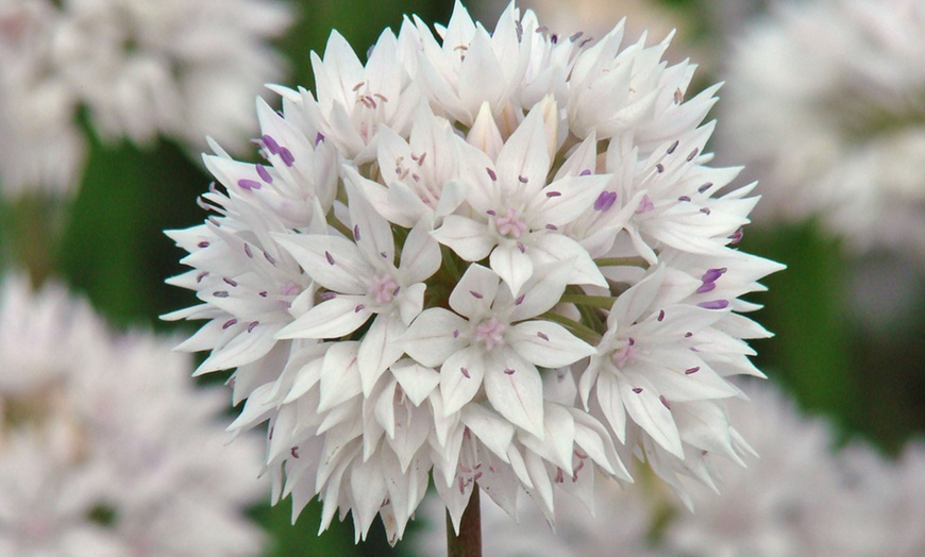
> For this image, is the star-shaped floret near (364, 284) less than 3.5 inches away from the camera? (Y/N)
N
> how far away is the pink-tinged petal near (330, 319) from the camera in this shot
No need to be exact.
approximately 6 inches
> How far into the scene is the spot at pixel (443, 469), counting from the camera? No need to be exact.
approximately 6 inches
> I want to know how far the spot at pixel (524, 367) is from the camera. No need to be exact.
approximately 6 inches
> is the spot at pixel (422, 152) closer than 10 inches to the camera
(Y/N)
Y
> Guess how far the spot at pixel (739, 269) is from the lens. No need to be exact.
approximately 7 inches
